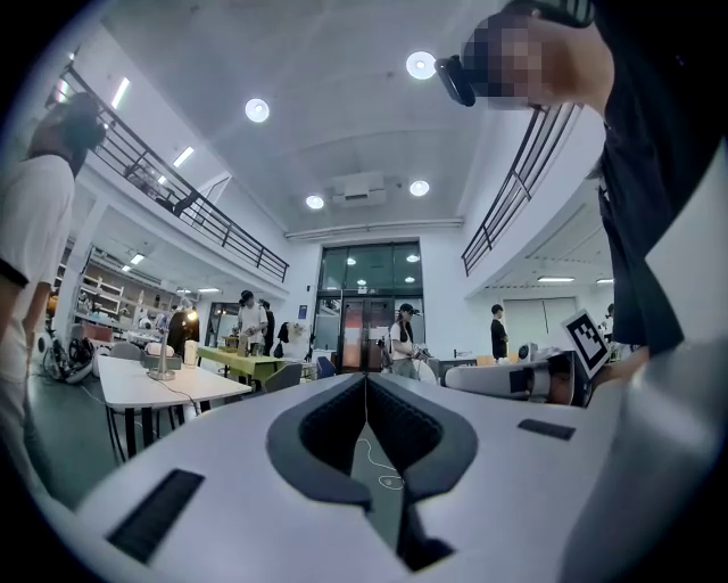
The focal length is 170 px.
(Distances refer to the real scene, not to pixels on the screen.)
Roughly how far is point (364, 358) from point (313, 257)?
373.3 cm

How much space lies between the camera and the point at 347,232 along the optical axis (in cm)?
566.3

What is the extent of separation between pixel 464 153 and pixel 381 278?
4.31 metres

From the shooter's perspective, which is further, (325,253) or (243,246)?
(325,253)

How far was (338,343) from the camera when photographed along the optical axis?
5.05 metres

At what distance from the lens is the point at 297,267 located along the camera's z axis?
5.82 meters

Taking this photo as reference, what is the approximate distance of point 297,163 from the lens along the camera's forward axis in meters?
4.07

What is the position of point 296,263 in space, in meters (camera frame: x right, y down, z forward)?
(-2.421, -0.978, 5.867)

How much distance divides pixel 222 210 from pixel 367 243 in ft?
14.50

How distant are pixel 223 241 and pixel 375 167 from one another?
4384 millimetres

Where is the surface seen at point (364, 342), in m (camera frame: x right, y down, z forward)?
(0.012, 1.524, 4.987)

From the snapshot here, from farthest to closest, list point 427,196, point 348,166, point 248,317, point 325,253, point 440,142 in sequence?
1. point 325,253
2. point 427,196
3. point 348,166
4. point 440,142
5. point 248,317

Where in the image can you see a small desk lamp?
[163,359]

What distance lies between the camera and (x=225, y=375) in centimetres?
220.6

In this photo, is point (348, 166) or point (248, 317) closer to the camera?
point (248, 317)

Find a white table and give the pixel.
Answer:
[211, 388]

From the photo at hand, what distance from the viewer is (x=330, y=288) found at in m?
5.66

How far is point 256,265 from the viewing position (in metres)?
4.50

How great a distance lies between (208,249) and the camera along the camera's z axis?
2.81 m
